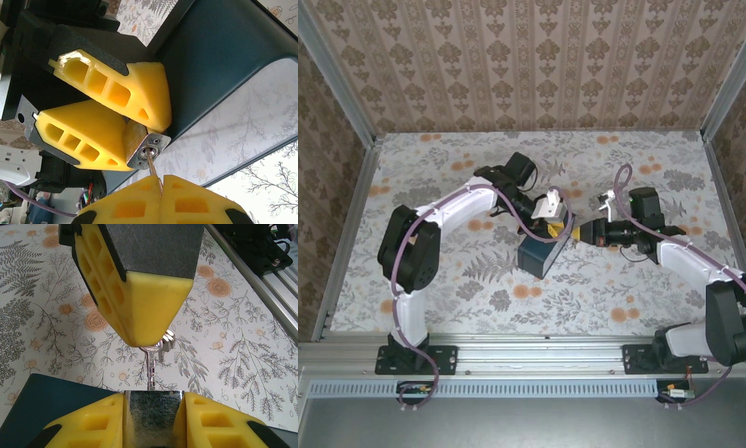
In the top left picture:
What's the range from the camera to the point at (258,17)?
It's 90 millimetres away.
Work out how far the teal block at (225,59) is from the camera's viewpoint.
The teal block at (225,59) sits about 94 millimetres away.
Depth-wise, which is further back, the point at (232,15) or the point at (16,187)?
The point at (16,187) is further.
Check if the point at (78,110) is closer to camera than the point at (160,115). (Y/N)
N
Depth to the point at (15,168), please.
It's about 411 millimetres away.
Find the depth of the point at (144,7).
Maybe 484 millimetres.
